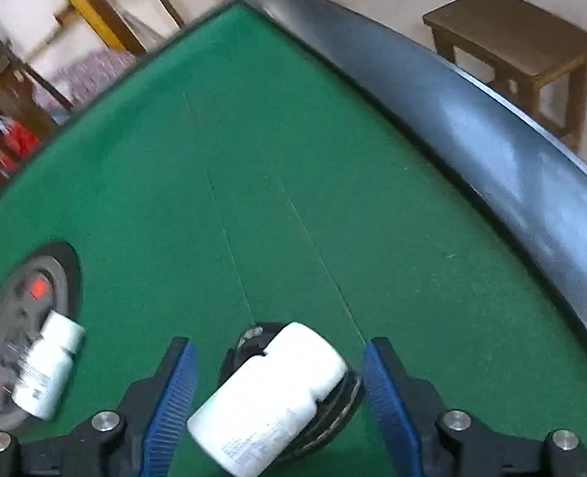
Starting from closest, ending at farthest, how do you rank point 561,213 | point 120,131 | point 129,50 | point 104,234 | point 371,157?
point 561,213 → point 371,157 → point 104,234 → point 120,131 → point 129,50

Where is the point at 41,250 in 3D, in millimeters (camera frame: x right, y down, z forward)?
(-290, 12, 375)

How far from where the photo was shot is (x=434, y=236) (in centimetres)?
19.1

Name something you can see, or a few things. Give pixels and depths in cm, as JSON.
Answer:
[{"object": "white bottle", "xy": [271, 405], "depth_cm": 12.1}]

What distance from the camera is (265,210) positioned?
0.253m

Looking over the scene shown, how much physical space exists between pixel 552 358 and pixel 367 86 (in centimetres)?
22.0

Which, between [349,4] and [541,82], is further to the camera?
[349,4]

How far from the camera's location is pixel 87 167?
0.432m

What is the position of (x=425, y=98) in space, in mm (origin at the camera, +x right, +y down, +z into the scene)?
(89, -94, 236)

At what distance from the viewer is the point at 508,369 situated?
0.461ft

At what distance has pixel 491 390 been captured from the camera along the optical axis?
0.457ft

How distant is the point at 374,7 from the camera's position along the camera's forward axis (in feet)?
4.556

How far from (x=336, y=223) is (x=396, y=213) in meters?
0.036

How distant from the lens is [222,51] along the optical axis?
43.6cm

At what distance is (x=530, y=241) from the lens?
0.515 ft

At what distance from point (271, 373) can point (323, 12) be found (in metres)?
0.389

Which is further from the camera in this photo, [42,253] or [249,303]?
[42,253]

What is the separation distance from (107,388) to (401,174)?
0.783ft
